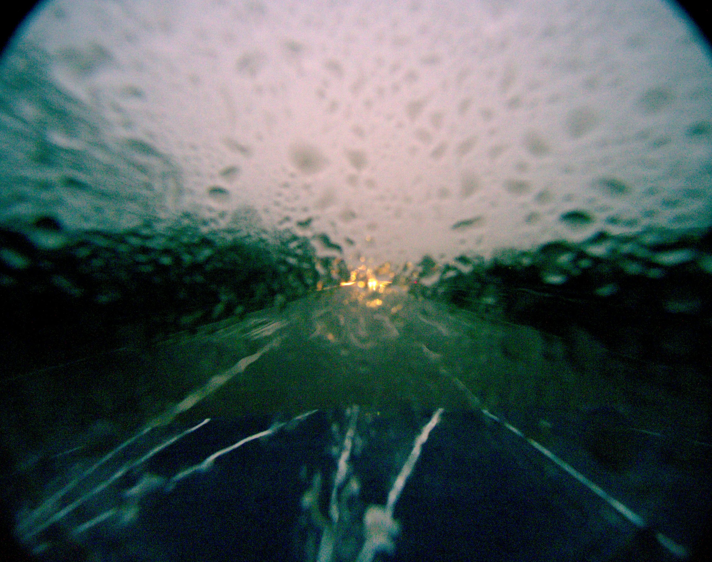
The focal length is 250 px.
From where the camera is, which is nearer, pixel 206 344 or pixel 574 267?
pixel 206 344

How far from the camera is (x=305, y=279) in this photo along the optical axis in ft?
196

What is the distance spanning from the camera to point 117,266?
357 inches

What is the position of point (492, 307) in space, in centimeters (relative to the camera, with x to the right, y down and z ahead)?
(688, 119, 1270)

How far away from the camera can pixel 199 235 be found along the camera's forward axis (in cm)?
5062

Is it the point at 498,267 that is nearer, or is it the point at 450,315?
the point at 450,315

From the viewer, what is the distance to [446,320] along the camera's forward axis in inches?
421

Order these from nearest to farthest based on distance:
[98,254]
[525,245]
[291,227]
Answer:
[98,254] → [525,245] → [291,227]

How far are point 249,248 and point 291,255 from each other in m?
18.4

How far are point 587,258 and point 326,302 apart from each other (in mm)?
26376

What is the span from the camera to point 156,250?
30663mm

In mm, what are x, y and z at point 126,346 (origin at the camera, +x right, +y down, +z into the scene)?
(-7040, 1898, 7621)

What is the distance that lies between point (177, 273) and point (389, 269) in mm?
43562

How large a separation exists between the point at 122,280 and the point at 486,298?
54.6 ft

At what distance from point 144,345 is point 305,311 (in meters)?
8.35

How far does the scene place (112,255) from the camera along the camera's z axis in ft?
31.0

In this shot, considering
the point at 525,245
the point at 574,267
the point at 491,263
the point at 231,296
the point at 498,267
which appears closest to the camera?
the point at 231,296

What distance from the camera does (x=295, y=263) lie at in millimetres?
69668

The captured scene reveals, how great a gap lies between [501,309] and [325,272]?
54378 mm

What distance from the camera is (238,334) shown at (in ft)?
29.1

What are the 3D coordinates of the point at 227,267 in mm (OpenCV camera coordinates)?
(-26272, -3349, 50418)

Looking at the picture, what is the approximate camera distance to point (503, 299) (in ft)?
40.4

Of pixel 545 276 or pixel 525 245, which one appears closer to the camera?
pixel 545 276
